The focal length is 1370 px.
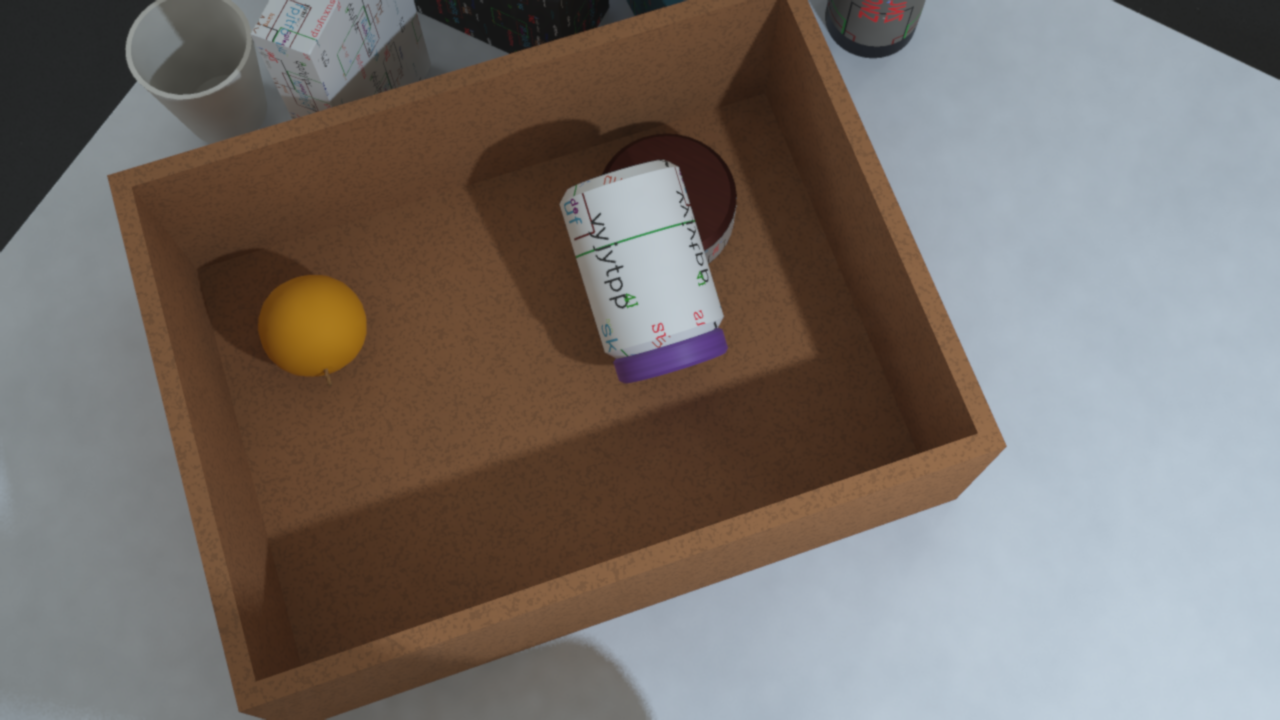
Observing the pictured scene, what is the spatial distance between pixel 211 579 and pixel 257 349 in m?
0.200

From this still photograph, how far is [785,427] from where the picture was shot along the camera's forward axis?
82.3cm

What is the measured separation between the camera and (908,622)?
788 millimetres

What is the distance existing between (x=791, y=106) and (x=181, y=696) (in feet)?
1.633

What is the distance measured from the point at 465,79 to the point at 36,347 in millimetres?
320

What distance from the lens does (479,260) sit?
2.814 ft

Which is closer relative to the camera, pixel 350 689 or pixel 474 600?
pixel 350 689

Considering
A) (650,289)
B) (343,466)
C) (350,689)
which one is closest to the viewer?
(350,689)

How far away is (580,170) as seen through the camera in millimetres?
877

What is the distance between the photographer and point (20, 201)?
1675mm

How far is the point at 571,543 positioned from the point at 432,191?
0.789 feet

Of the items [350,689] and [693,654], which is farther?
[693,654]

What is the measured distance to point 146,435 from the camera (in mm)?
825

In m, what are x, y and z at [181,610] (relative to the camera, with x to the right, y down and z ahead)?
(-0.264, 0.144, 0.791)

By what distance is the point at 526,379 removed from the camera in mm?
833

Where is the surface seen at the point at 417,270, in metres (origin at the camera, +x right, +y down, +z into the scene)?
(-0.138, -0.056, 0.855)

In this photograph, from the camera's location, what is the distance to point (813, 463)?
2.676ft

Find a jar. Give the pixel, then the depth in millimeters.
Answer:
[645, 270], 752 millimeters
